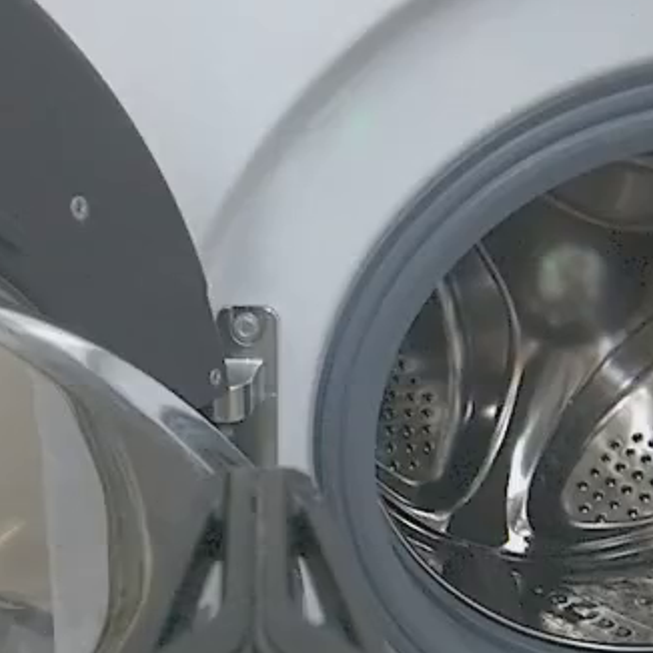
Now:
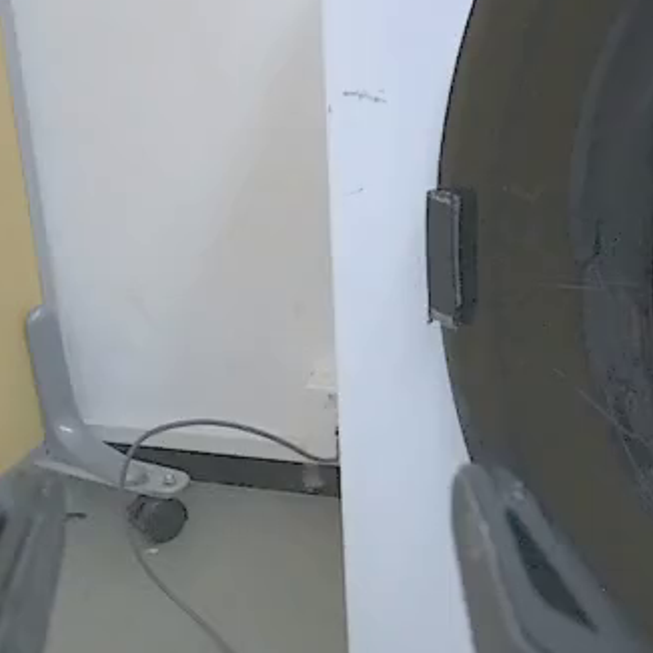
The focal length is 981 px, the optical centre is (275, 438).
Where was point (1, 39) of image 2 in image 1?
out of view
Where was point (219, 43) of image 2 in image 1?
out of view
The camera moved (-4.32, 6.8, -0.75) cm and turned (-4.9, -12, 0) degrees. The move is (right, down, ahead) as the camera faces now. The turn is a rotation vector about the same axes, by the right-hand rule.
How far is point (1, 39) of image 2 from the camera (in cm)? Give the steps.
Same point in image 1: out of view, so can't triangulate
Depth by eye ≈ 107.4 cm
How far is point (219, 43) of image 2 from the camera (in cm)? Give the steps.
Same point in image 1: out of view, so can't triangulate
Depth by eye ≈ 103.1 cm
